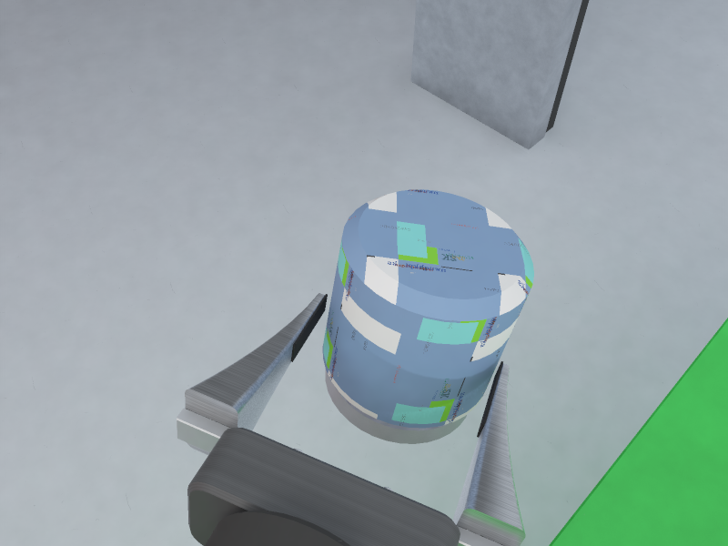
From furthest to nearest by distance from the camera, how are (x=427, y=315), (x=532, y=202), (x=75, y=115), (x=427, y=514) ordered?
(x=75, y=115)
(x=532, y=202)
(x=427, y=315)
(x=427, y=514)

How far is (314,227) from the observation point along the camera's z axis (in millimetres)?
1715

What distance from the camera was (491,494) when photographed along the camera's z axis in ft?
0.776

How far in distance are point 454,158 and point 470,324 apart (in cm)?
165.7

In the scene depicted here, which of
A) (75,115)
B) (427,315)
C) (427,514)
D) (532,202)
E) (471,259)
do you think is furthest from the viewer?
(75,115)

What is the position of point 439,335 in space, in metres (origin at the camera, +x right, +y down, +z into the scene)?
(0.030, 0.025, 0.265)

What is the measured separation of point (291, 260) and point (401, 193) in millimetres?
1353

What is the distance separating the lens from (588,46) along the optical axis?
7.224 ft

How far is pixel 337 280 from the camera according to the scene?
29.4 cm

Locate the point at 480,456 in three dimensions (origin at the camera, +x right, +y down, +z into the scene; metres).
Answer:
(0.044, 0.069, 0.253)

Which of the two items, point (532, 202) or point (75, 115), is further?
point (75, 115)

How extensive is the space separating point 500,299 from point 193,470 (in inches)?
46.65

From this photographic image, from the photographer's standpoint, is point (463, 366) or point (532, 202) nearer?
point (463, 366)

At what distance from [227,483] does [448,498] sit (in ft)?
3.769

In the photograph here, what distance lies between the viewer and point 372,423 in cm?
31.6

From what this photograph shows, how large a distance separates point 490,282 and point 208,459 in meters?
0.127

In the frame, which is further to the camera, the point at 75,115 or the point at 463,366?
the point at 75,115

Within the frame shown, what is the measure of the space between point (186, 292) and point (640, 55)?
1622mm

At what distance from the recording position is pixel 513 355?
148.4 centimetres

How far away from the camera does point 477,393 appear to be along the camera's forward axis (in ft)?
1.012

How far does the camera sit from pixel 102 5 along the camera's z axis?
234.7 cm

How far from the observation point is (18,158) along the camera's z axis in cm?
186.9

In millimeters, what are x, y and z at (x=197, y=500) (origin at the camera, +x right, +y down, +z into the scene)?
(-55, 75, 223)
